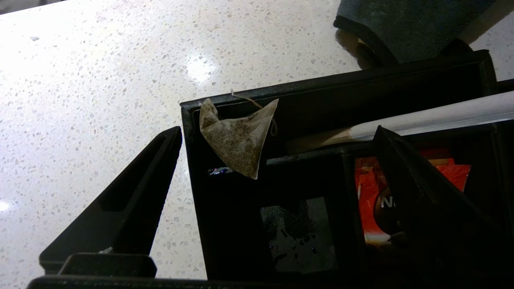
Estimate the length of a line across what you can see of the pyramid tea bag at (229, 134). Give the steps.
Actual span ≈ 3.3 cm
Edge pixels: (200, 131), (268, 139)
Span in pixels = √((268 − 200)² + (139 − 131)²) = 68 px
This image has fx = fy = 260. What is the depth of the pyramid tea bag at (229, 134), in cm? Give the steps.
Depth = focal length × actual span ÷ span in pixels = 260 × 3.3 ÷ 68 = 12.6 cm
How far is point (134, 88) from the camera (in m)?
0.24
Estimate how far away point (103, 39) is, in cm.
26.2
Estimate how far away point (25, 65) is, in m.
0.26
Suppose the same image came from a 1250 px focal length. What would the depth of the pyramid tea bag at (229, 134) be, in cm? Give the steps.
Depth = focal length × actual span ÷ span in pixels = 1250 × 3.3 ÷ 68 = 60.7 cm
